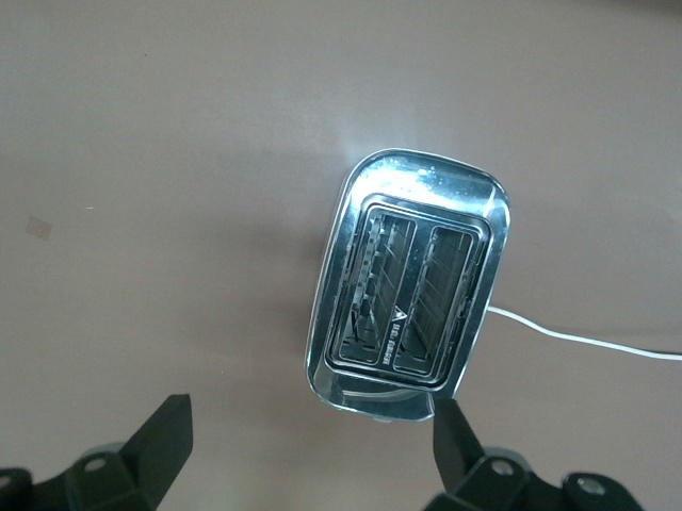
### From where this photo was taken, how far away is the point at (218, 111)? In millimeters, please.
511 mm, roughly.

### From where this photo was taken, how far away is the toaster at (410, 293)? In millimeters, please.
372 mm, roughly.

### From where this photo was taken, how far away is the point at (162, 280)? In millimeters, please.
549 mm, roughly.

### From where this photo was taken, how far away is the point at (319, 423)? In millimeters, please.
593 mm, roughly.

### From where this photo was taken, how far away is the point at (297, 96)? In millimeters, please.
510 mm, roughly.

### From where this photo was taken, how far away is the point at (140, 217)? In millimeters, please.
533 mm, roughly.

